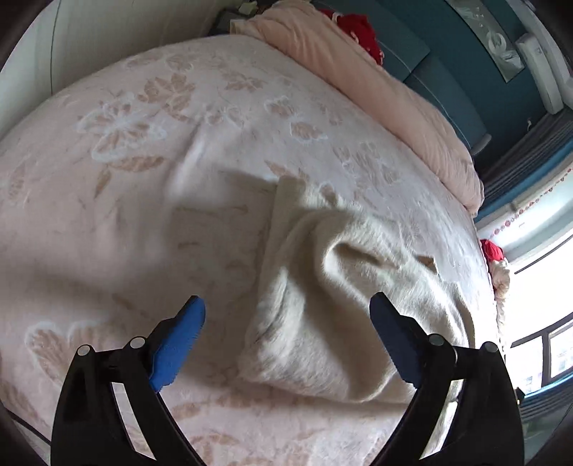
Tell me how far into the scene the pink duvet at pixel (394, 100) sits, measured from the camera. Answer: 692 mm from the camera.
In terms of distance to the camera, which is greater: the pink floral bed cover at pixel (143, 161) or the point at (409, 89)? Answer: The point at (409, 89) sits farther back.
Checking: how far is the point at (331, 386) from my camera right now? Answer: Depth: 142 mm.
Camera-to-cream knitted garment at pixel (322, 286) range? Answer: Its depth is about 166 mm.
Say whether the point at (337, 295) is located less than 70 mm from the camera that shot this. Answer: no
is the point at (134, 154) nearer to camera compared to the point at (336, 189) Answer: yes
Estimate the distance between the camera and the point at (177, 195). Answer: I'd say 183 mm.
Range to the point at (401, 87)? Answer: Close to 873 mm.
